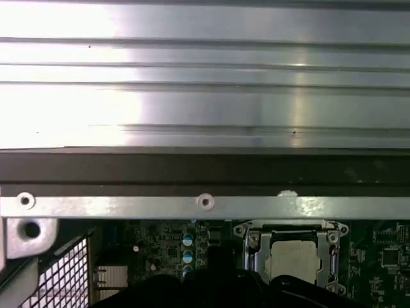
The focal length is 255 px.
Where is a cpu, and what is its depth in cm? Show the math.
Position in the image: (294, 259)
Edges: (270, 257), (319, 263)
Apparent size = √((319 − 270)² + (263 − 257)²) = 49 px
Actual size ≈ 4.4 cm
Distance from the camera = focal length × actual size ÷ apparent size = 255 × 4.4 ÷ 49 = 22.9 cm
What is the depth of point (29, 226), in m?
0.073
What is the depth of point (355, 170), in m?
0.070
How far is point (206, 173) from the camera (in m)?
0.071
